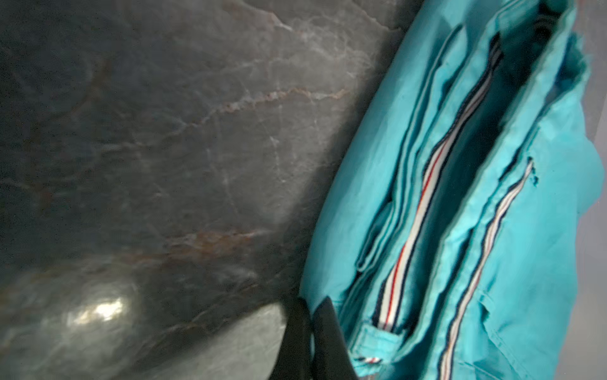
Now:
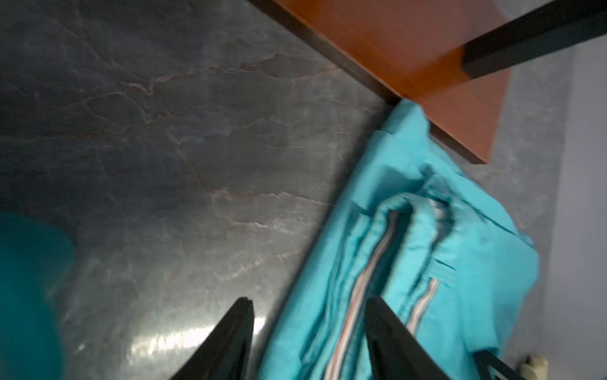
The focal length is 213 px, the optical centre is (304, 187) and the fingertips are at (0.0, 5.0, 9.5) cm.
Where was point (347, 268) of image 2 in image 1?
[429, 127]
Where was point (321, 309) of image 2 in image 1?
[388, 190]
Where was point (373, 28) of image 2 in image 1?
out of view
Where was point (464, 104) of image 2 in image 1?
out of view
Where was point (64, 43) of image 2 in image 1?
out of view
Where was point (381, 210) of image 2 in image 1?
[486, 30]
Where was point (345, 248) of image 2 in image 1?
[430, 91]
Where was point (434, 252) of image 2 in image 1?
[542, 117]
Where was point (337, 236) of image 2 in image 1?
[418, 72]
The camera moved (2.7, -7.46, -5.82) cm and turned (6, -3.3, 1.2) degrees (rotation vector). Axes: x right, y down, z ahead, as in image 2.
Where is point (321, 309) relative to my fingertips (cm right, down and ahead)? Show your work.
In image 1: (388, 190)
Lens distortion: small
Without the rotation = (388, 190) rotated by (-6, 3.3, -1.2) degrees = (403, 211)
Disparity in y = 211 - 309 = -98 px
Pixels from centre = 211 - 187 = 24 px
Depth = (focal length * move down - pixels from centre * move ahead) / disparity = (213 * (-7.46) - 24 * (-5.82)) / (-98) = (-1588.98 - (-139.68)) / (-98) = -1449.3 / (-98) = 14.8 cm
Right of the camera: about 1.2 cm
Down from the camera: about 7.9 cm
Offset = (right, down, depth) - fingertips = (1.2, 7.9, 14.8) - (0.0, 5.0, 9.5) = (1.2, 2.9, 5.3) cm
Would closing now pinch that exact spot? no
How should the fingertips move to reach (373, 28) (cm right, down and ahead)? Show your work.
In image 1: out of view, so can't triangulate
Estimated depth: about 16.4 cm
Right of the camera: about 5.4 cm
Down from the camera: about -11.5 cm
Offset = (right, down, depth) - fingertips = (5.4, -11.5, 16.4) - (0.0, 5.0, 9.5) = (5.4, -16.5, 6.9) cm
Would closing now pinch that exact spot? no
